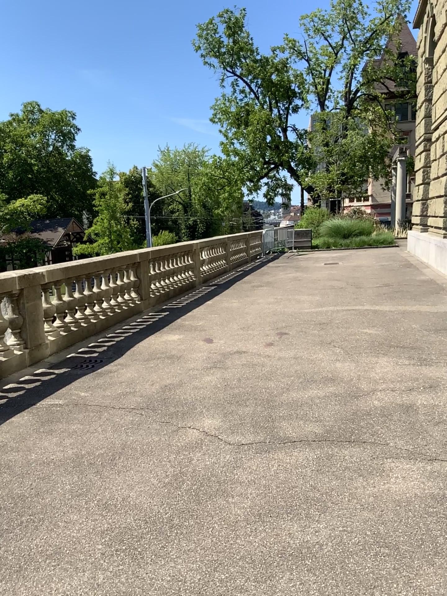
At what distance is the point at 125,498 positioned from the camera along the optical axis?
2.74m

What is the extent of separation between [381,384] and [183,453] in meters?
1.91

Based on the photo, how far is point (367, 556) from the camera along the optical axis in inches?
84.5

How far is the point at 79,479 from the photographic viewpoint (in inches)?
117

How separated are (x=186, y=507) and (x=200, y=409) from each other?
138 centimetres

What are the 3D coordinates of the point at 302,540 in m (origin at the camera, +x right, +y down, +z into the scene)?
(0.37, 1.15, 2.29)

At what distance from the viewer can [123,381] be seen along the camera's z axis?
4953mm

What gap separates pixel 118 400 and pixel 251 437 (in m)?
1.45

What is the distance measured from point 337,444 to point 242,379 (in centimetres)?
162

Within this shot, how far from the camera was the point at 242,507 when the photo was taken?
8.48ft

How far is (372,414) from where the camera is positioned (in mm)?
3617

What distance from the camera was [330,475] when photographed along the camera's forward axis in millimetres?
2836

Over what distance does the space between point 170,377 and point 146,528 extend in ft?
8.36

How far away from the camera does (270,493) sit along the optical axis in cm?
269

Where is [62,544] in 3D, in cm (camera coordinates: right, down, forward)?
(-77, 121, 238)

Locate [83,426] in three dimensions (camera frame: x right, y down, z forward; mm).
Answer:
(-1053, 1022, 3760)

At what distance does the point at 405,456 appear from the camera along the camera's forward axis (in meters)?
2.98
